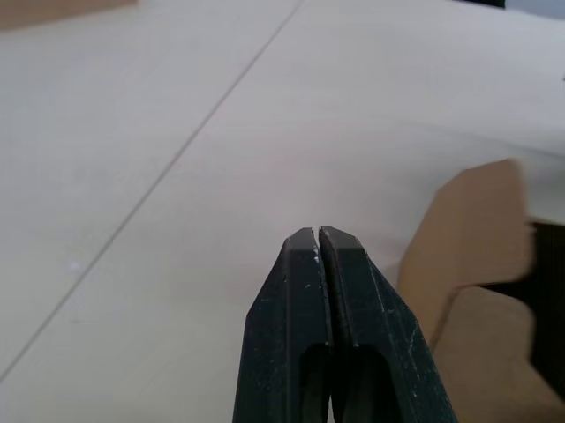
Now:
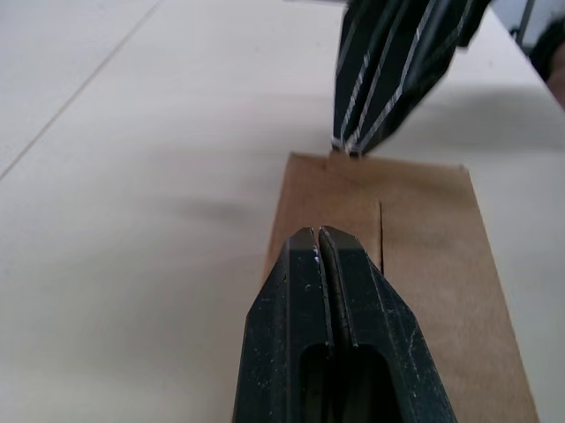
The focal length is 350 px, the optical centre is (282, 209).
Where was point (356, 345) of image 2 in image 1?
on the gripper
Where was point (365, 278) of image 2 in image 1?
on the gripper
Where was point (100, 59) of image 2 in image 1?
[254, 56]
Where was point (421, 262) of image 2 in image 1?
out of view
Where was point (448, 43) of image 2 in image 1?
moved
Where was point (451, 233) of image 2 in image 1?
out of view
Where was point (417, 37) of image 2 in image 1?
out of view
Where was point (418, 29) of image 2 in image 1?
out of view
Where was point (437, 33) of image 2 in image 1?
out of view
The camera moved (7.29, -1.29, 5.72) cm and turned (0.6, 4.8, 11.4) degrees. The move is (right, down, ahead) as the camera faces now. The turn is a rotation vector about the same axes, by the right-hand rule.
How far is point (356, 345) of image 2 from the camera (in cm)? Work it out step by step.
Same point in image 1: it moves with the camera, so can't triangulate
Estimated depth ~ 5.6 cm
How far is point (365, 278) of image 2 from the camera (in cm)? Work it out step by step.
Same point in image 1: it moves with the camera, so can't triangulate
Estimated depth ~ 6.7 cm
